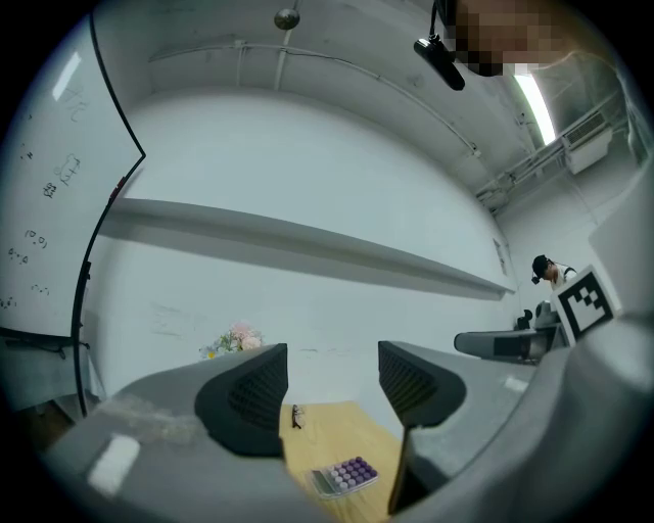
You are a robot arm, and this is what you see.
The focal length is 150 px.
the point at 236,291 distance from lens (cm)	56.5
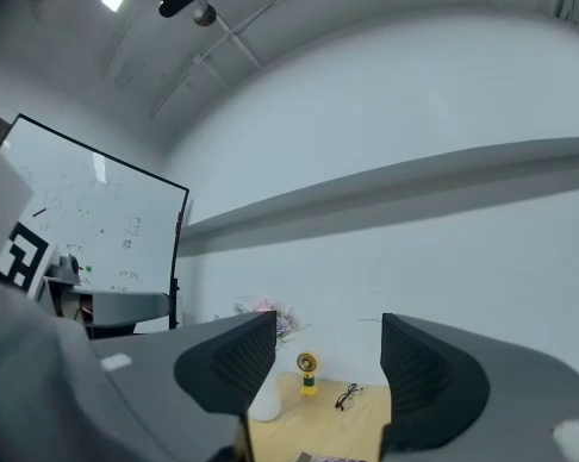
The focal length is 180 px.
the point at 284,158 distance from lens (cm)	75.0
